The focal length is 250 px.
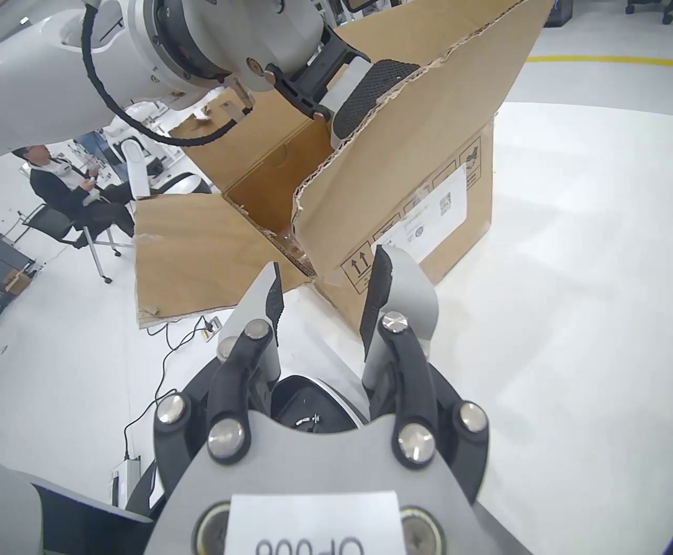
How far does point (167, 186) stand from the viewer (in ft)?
7.199

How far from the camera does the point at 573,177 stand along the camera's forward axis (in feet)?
1.049

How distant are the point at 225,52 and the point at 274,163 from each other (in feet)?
0.915

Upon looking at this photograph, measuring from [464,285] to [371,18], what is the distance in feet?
1.216

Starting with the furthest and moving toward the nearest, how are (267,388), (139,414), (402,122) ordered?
(139,414)
(402,122)
(267,388)

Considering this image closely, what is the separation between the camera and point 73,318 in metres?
2.200

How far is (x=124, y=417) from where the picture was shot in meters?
1.267

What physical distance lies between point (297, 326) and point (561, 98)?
1.931m

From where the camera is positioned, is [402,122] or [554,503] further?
[554,503]

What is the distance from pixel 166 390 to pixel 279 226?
4.138ft

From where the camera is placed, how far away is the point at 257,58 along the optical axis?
0.129 meters

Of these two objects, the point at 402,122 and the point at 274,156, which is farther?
the point at 274,156

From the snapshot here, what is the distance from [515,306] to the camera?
0.888 ft

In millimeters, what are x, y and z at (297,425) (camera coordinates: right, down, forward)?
(-68, 401, 662)

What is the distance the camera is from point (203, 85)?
0.181 m

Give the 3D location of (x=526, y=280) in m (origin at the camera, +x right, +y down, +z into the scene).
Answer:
(0.238, 0.008, 0.280)

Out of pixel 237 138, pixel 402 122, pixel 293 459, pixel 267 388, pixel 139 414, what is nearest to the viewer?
pixel 293 459

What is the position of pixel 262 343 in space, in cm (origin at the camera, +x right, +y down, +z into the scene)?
(-2.0, 2.3, 8.1)

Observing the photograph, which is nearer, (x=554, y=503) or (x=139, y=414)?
(x=554, y=503)

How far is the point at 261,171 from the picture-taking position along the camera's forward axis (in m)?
0.406

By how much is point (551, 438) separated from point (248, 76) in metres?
0.360

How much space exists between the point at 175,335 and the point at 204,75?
1.597 m

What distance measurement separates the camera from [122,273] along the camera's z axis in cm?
232.6
